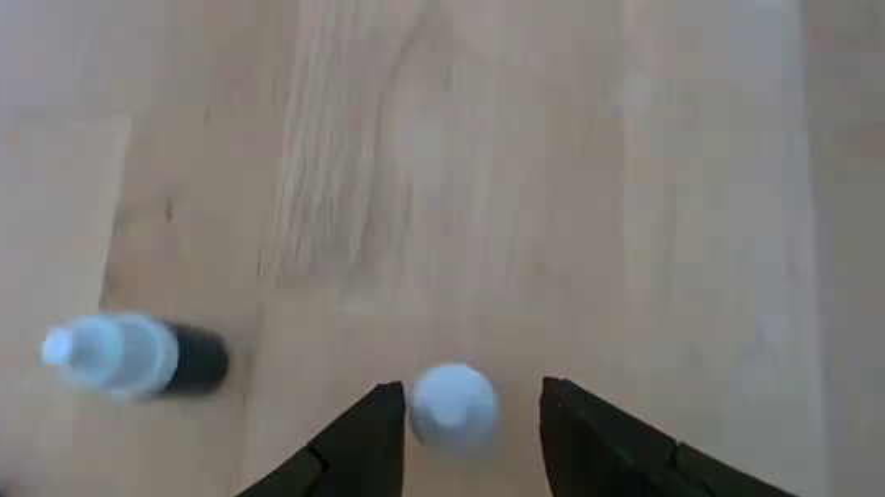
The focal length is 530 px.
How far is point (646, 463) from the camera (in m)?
0.068
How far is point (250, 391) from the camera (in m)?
0.132
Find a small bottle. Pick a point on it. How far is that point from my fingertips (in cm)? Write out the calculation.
Where the fingertips would meet: pixel (467, 393), depth: about 11.0 cm
Small bottle: pixel (130, 355), depth: about 10.7 cm
Ahead = object depth - fingertip depth = 10.7 - 11.0 = -0.3 cm
Right of the fingertips: about -6.8 cm
Down from the fingertips: about -0.8 cm
Distance = sqrt(ahead^2 + right^2 + down^2) = sqrt((-0.3)^2 + (-6.8)^2 + (-0.8)^2) = 6.9 cm
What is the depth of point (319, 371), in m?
0.132
